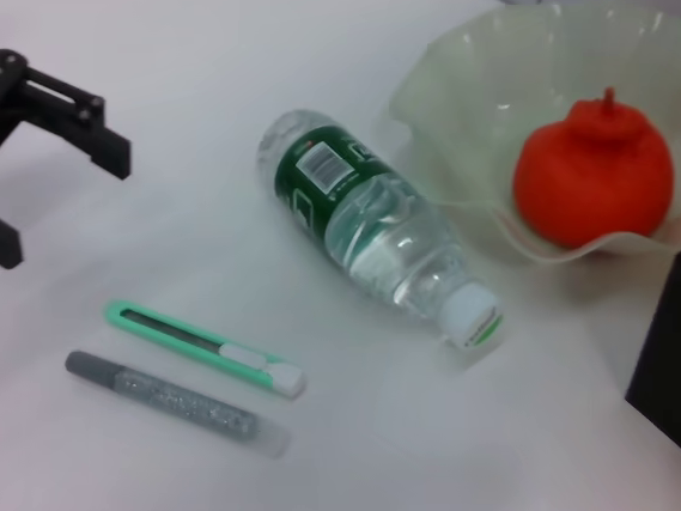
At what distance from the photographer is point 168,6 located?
632mm

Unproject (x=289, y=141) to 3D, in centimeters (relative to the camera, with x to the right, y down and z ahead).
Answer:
(-3.0, -6.6, 41.9)

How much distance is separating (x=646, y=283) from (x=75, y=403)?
1.029 ft

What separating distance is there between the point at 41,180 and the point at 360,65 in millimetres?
244

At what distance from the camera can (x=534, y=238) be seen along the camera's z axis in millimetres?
423

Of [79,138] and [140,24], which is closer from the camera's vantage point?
[79,138]

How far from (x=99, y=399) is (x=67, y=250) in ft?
0.378

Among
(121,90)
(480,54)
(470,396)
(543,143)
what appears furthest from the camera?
(121,90)

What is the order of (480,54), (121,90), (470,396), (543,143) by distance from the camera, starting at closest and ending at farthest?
(470,396) < (543,143) < (480,54) < (121,90)

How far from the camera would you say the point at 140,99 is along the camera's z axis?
0.552 meters

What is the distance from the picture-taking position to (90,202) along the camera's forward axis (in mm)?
485

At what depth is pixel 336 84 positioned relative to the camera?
54.0cm

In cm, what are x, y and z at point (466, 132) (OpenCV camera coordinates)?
(8.2, -8.0, 47.0)

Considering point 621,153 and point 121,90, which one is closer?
point 621,153

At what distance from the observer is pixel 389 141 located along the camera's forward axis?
49.4cm

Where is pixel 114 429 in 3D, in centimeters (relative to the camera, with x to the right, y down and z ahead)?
(-11.6, 8.9, 37.6)

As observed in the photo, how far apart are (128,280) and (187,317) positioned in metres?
0.050

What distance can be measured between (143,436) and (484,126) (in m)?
0.285

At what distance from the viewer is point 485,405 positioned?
1.185 feet

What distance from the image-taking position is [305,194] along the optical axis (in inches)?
15.79

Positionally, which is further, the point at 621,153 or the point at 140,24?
the point at 140,24

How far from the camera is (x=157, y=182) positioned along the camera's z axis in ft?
1.613

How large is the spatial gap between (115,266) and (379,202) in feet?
0.576
